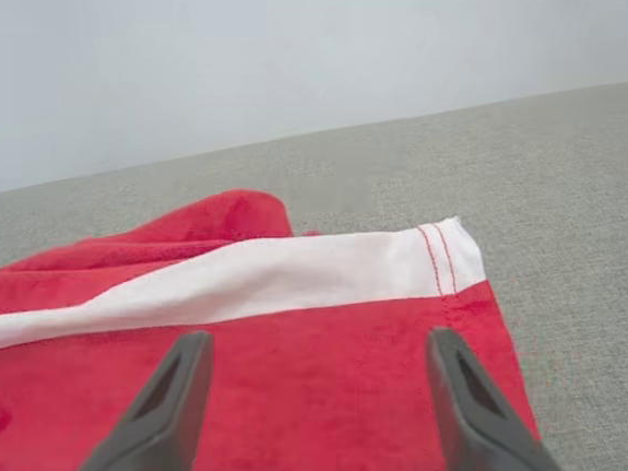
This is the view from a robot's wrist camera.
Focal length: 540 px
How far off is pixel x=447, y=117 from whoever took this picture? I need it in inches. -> Close to 17in.
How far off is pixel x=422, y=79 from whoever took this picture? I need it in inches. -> Close to 25in.
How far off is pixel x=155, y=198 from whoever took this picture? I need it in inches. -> Close to 15in.
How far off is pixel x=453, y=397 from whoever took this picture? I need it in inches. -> Close to 3in.
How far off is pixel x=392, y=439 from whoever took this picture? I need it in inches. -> Close to 7in.
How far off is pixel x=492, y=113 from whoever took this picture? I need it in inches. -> Close to 17in.
